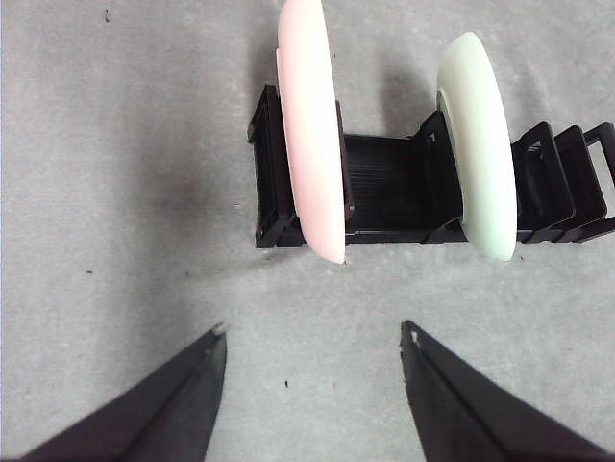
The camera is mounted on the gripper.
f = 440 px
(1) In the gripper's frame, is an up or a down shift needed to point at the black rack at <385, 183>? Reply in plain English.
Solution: For pointing at the black rack at <385, 183>, the required vertical shift in the tool frame is down.
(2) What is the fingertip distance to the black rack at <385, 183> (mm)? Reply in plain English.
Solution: The black rack at <385, 183> lies roughly 348 millimeters from the fingertips.
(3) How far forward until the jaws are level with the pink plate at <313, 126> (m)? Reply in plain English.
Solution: In the gripper's forward direction, the gap from the tips to the pink plate at <313, 126> measures 0.152 meters.
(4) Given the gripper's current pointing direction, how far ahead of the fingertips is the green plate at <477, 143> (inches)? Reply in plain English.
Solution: To be level with the green plate at <477, 143>, the gripper must still advance 8.2 inches.
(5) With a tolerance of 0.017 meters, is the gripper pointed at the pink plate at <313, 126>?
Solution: no
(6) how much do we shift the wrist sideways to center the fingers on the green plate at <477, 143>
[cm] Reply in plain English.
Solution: The lateral move that lines the hand up with the green plate at <477, 143> is 11.4 centimeters right.
